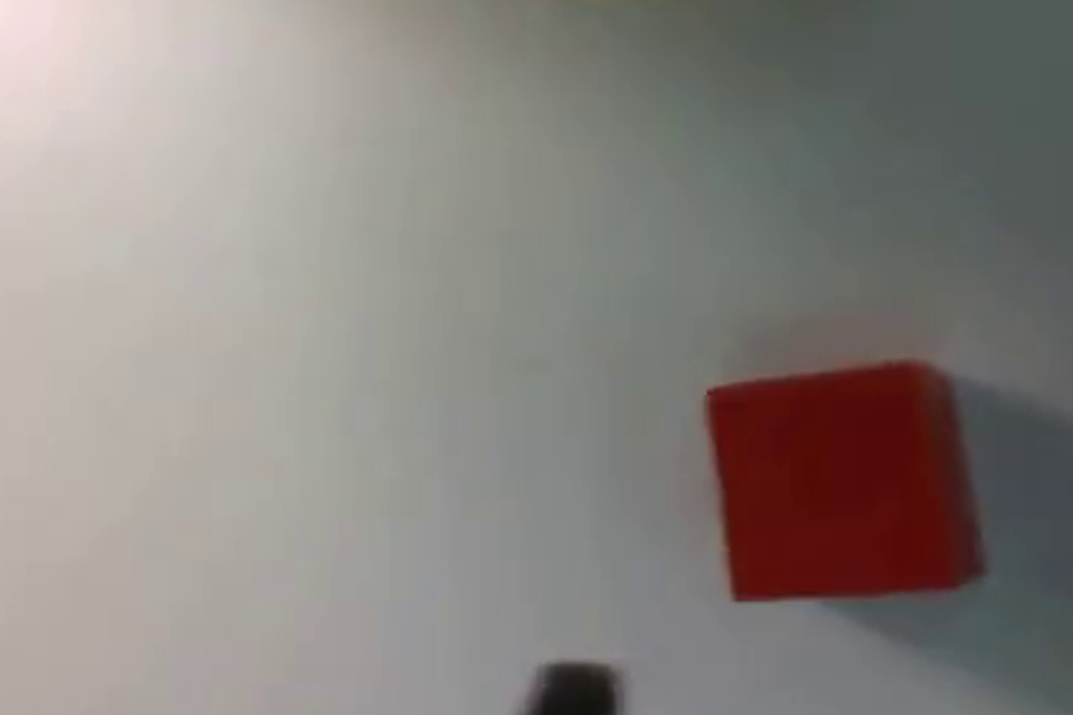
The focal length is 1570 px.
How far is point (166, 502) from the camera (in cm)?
47.0
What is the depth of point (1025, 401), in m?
0.377
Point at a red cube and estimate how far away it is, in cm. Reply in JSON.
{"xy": [844, 465], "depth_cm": 34.2}
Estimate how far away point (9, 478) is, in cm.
49.4
